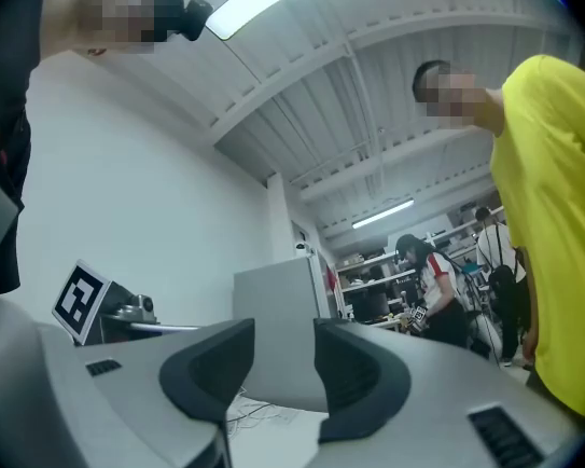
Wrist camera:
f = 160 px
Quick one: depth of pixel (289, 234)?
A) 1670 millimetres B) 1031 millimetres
A) 1670 millimetres
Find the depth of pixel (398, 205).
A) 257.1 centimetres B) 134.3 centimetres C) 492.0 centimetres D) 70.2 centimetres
A) 257.1 centimetres
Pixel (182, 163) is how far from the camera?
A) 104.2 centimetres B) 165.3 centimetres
A) 104.2 centimetres
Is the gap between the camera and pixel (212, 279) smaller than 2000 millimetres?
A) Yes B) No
A) Yes
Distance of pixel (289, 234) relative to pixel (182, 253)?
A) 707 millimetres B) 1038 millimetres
B) 1038 millimetres
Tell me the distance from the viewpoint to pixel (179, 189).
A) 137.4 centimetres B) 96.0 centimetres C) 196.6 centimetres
B) 96.0 centimetres
